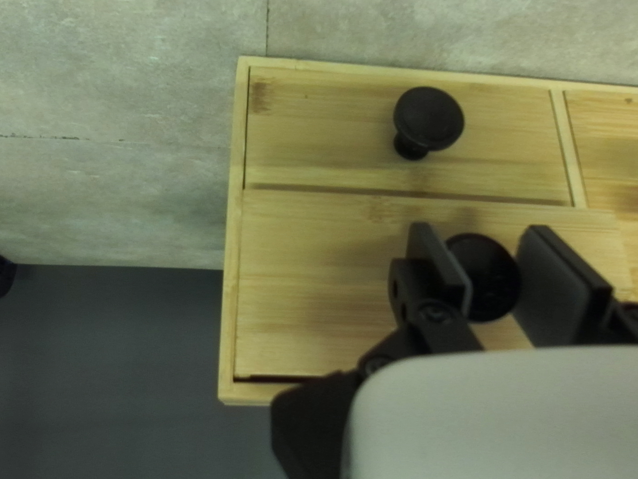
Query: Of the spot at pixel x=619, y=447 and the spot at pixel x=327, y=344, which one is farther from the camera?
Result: the spot at pixel x=327, y=344
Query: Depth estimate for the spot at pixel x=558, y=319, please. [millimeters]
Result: 137 mm
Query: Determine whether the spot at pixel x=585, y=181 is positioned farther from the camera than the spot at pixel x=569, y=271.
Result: yes
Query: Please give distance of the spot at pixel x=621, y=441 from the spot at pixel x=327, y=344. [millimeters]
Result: 113 mm
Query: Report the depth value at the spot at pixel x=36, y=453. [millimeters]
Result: 538 mm
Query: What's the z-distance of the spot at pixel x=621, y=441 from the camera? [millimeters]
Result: 68 mm
